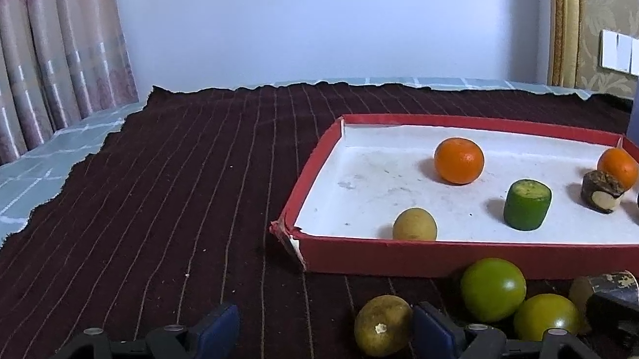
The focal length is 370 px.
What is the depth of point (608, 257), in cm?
16.7
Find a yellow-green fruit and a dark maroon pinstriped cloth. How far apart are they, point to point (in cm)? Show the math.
Yellow-green fruit: at (382, 324), depth ~ 15.6 cm
Dark maroon pinstriped cloth: at (152, 232), depth ~ 26.8 cm
Gap across the image ~ 16.8 cm
Depth gap = 26.8 - 15.6 = 11.2 cm
Straight-line distance = sqrt(gap across the image**2 + depth gap**2) = sqrt(16.8**2 + 11.2**2) = 20.2 cm
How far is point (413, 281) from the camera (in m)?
0.204
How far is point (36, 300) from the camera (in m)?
0.204
